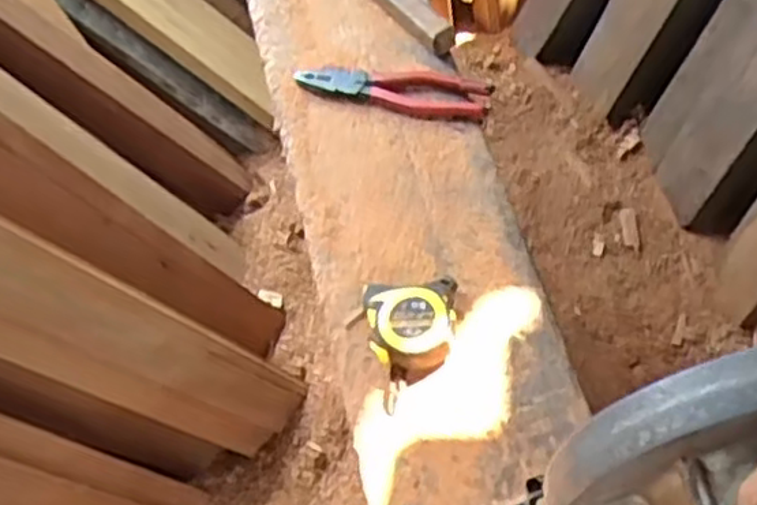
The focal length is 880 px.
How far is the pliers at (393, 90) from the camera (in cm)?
85.8
